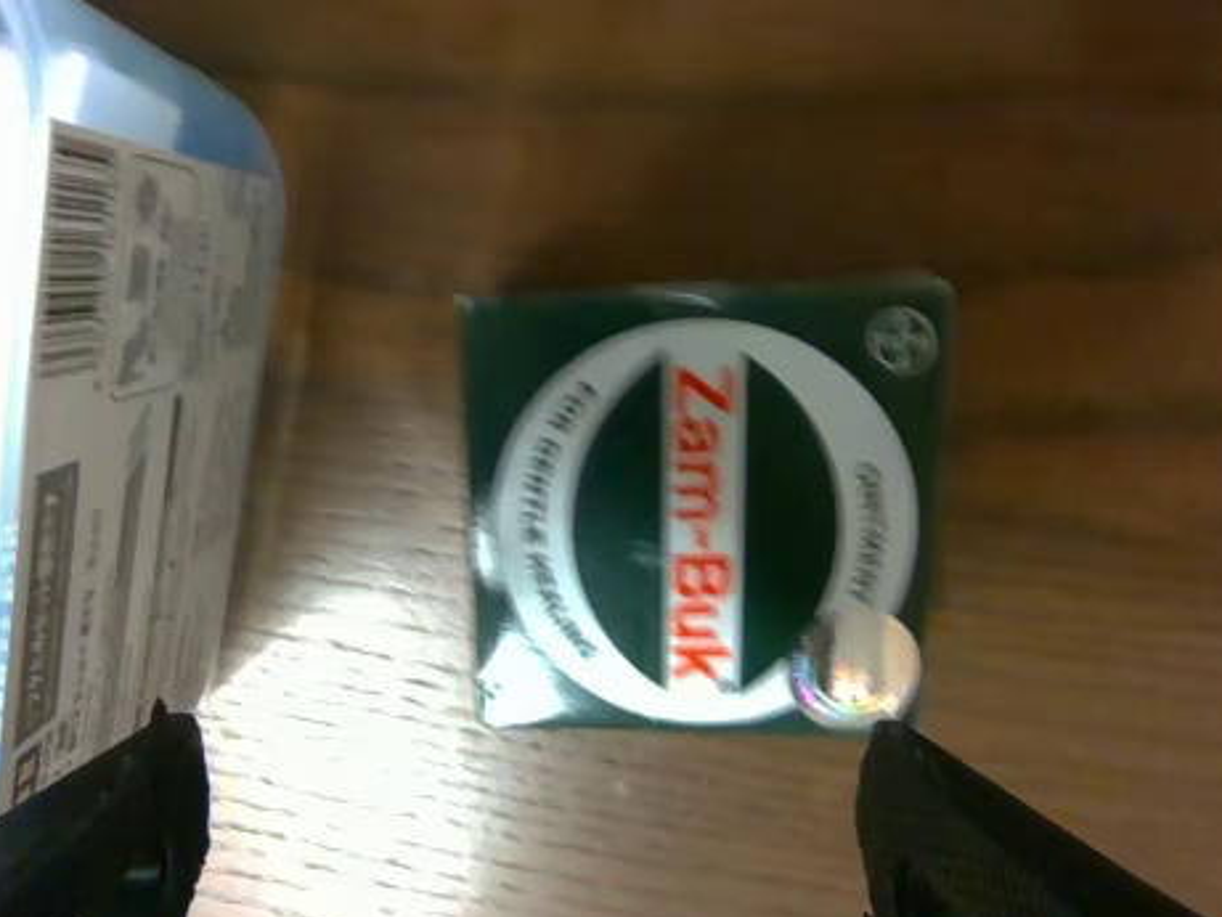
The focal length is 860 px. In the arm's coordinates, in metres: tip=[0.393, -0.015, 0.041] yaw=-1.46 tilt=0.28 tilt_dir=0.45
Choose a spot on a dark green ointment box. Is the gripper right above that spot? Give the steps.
Dark green ointment box: pixel (706, 420)
Spot straight below the gripper: (548, 686)
Error right in the picture ≈ 0.020 m
Error up in the picture ≈ 0.038 m
Picture right, in the arm's axes = (cos(yaw), sin(yaw)) = (cos(-1.46), sin(-1.46)) = (0.111, -0.994)
Picture up, in the arm's axes = (-sin(yaw), cos(yaw)) = (0.994, 0.111)
Move = error right · picture right + error up · picture up = 0.020 · (0.111, -0.994) + 0.038 · (0.994, 0.111) = (0.040, -0.016) m
Goal = tip + move = (0.393, -0.015) + (0.040, -0.016) = (0.433, -0.031) m
Length of the move = √(0.040² + (-0.016)²) = 0.043 m
Lined up (within 0.02 m)? 0.043 ≥ 0.02, so no
